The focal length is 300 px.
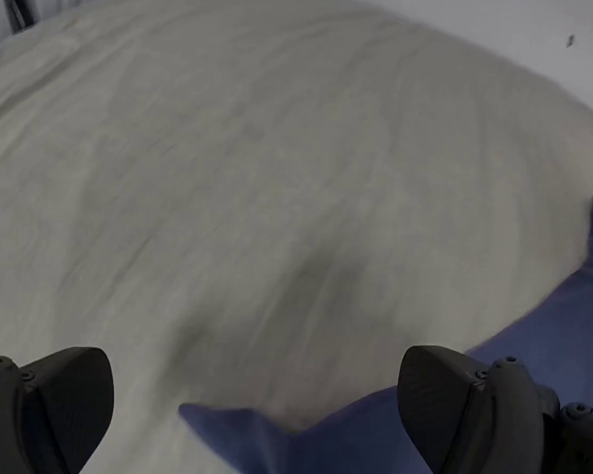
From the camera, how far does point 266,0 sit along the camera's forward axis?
575 mm

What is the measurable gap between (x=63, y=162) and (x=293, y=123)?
0.225 meters

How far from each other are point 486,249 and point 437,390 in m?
0.196

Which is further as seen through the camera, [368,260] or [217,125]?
[217,125]

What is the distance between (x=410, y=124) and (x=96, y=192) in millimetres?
323

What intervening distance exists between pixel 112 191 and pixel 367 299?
20.6 cm

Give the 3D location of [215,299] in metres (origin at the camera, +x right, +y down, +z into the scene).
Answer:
(-0.048, 0.039, 0.178)

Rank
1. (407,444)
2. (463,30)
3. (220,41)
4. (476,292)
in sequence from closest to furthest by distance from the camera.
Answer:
(407,444)
(476,292)
(220,41)
(463,30)

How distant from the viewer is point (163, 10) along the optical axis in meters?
0.472

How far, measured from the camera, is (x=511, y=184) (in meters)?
0.290

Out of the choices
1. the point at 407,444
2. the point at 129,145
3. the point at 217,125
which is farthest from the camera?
the point at 217,125

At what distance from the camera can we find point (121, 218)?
197mm

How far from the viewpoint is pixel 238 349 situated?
16.4 centimetres

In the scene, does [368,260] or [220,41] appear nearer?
[368,260]

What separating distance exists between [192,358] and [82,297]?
0.274 ft

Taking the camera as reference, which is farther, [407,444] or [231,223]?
[231,223]

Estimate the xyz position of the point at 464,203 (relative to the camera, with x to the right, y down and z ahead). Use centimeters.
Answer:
(15.8, -2.8, 25.8)

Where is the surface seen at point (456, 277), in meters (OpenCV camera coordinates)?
(0.122, 0.032, 0.212)

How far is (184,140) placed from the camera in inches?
9.83

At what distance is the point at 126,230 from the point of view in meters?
0.192

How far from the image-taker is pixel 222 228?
0.207 m

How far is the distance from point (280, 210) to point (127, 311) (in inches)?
5.00

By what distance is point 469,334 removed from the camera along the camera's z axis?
189 millimetres
